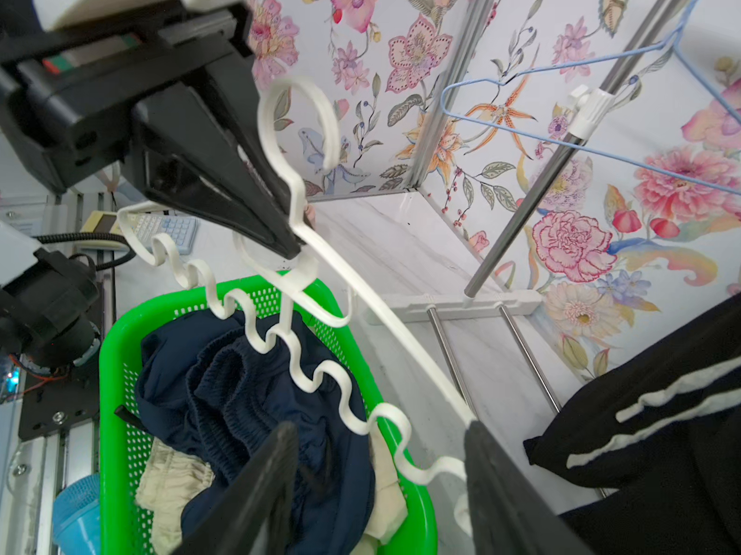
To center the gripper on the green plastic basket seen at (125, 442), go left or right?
Left
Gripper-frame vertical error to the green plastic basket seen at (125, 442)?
Down: 18.2 cm
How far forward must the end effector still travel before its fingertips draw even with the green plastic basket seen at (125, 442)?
12.6 cm
